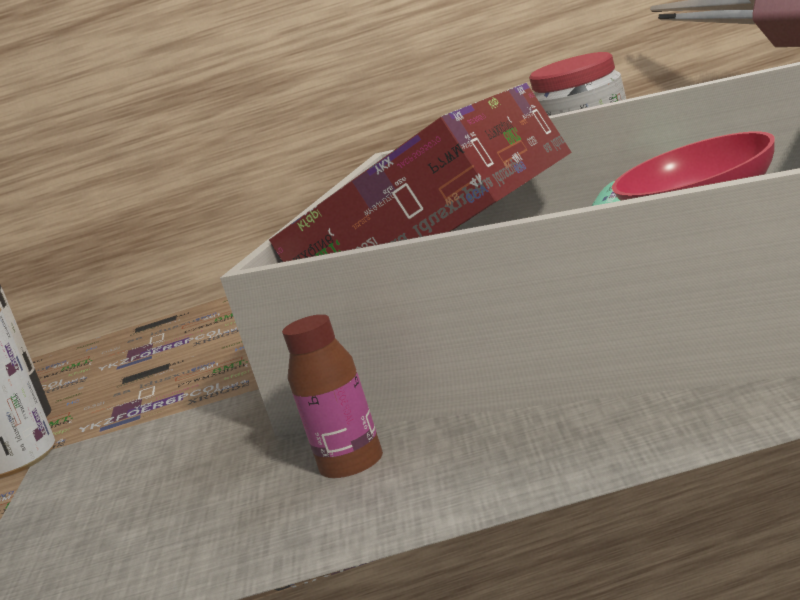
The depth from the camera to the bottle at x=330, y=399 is 74 centimeters.
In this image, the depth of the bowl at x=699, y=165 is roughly 83 centimeters.
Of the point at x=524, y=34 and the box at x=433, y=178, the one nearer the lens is the box at x=433, y=178.
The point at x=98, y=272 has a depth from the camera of 133 centimeters.
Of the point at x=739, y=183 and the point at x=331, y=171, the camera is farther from the point at x=331, y=171.
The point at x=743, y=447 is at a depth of 65 centimeters.
